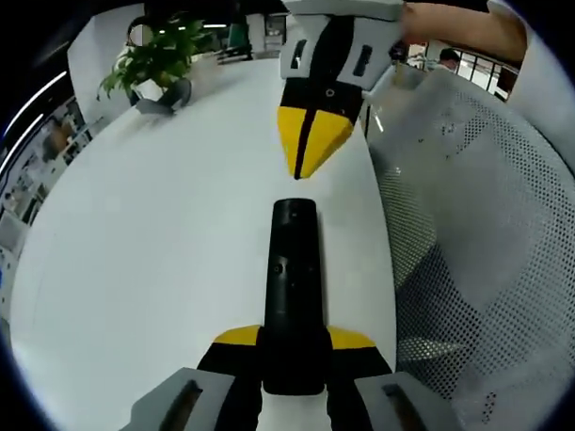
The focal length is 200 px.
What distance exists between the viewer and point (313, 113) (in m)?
0.117

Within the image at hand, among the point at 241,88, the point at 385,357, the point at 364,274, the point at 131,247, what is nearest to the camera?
the point at 385,357

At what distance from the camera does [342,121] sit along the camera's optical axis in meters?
0.110

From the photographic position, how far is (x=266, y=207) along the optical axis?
0.197 m

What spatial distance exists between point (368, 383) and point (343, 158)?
0.241m

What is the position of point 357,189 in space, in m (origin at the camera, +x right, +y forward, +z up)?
(0.076, 0.208, 0.029)

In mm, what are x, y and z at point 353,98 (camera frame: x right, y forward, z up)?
(40, 103, 73)

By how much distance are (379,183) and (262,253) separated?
0.165 meters

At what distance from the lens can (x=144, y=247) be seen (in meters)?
0.173

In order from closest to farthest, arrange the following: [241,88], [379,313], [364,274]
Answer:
1. [379,313]
2. [364,274]
3. [241,88]

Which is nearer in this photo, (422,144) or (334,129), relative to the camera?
(334,129)

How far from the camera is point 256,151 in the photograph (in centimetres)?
26.1

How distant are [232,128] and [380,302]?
0.330 meters

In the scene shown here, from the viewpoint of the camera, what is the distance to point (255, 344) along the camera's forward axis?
81mm

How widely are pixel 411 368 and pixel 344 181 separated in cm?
20.0

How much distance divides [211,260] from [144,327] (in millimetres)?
94

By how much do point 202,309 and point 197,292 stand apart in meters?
0.016

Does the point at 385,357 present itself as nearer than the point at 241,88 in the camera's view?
Yes

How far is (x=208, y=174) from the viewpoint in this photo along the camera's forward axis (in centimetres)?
23.7

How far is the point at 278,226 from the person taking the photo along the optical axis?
0.456 feet

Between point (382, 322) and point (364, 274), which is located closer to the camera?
point (382, 322)

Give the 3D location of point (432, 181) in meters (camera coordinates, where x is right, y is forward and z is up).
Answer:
(0.145, 0.160, 0.037)

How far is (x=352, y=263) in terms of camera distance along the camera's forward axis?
0.156 metres
